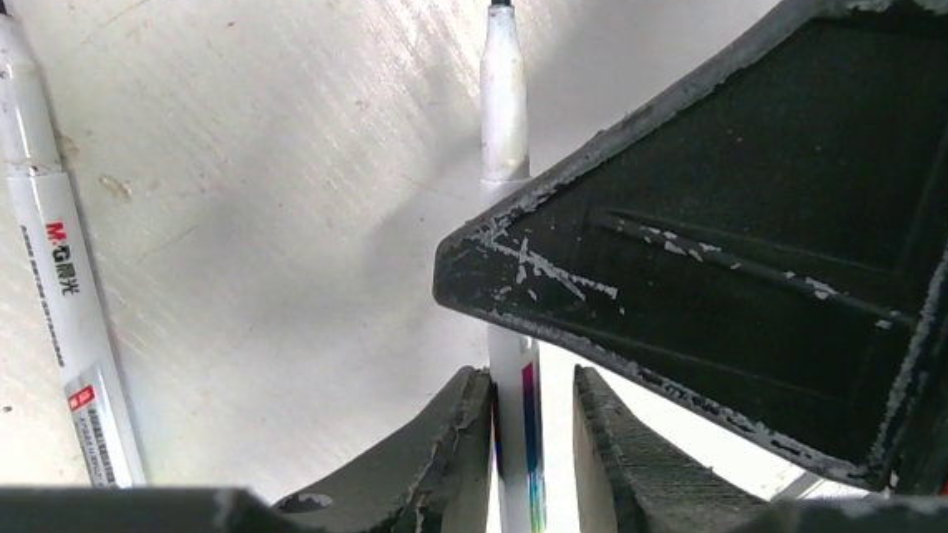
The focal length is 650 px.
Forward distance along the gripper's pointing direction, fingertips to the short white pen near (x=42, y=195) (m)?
0.014 m
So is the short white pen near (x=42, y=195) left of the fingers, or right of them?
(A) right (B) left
B
